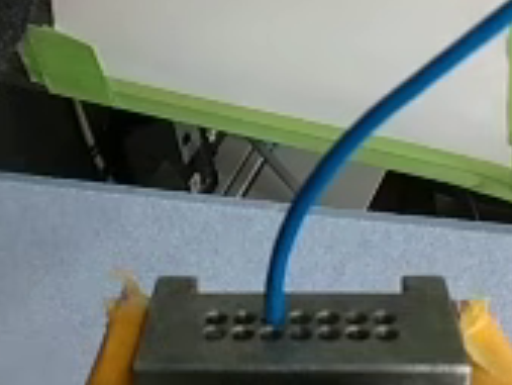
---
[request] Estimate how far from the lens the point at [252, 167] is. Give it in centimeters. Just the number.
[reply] 107.8
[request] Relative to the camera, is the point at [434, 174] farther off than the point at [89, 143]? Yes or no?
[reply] no
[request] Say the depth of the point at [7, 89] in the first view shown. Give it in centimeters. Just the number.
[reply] 79.1
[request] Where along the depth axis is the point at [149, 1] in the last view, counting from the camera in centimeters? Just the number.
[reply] 46.7
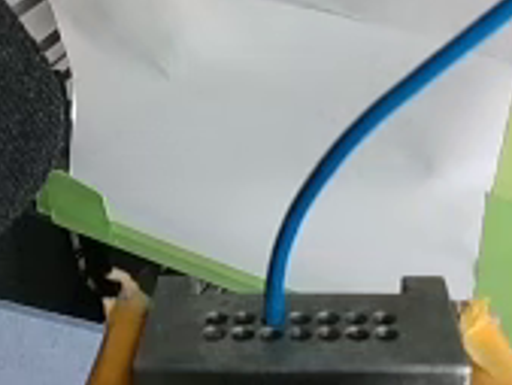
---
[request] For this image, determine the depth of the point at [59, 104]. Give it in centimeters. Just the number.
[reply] 52.9
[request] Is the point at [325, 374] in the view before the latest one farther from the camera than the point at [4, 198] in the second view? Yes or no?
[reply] no
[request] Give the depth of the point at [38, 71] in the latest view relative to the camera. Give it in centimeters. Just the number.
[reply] 51.8
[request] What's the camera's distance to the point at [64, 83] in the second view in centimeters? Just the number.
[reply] 53.1
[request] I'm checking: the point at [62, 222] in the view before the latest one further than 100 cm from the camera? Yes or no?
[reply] no
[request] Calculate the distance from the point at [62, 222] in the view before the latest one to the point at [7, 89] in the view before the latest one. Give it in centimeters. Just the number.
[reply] 30.8
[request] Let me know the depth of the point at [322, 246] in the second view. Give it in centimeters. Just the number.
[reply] 47.1
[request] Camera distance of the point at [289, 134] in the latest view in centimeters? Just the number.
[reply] 43.4
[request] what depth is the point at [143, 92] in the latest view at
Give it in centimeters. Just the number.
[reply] 48.9
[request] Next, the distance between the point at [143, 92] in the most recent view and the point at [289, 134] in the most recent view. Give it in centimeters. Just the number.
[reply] 9.7
